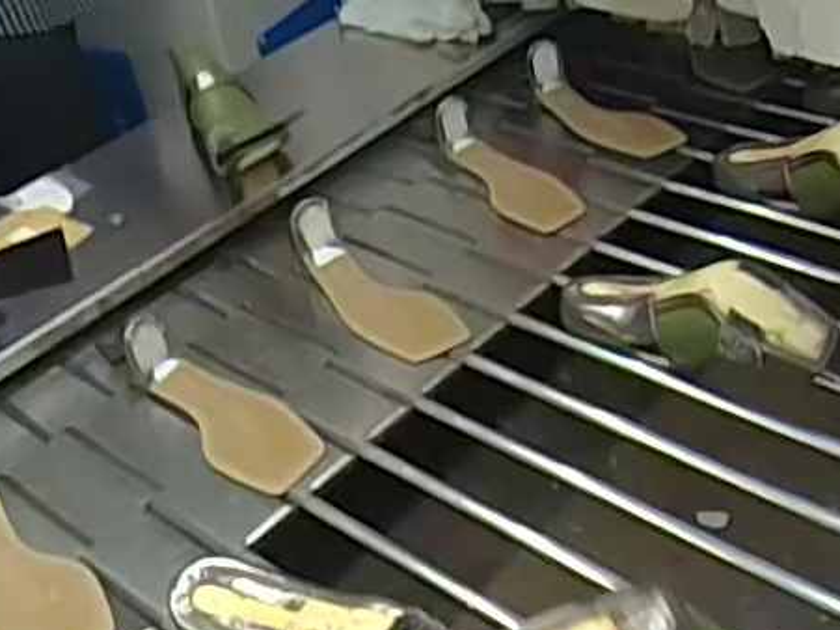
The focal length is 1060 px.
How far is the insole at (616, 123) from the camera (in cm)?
115.7
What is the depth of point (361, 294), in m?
0.918
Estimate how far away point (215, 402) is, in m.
0.820
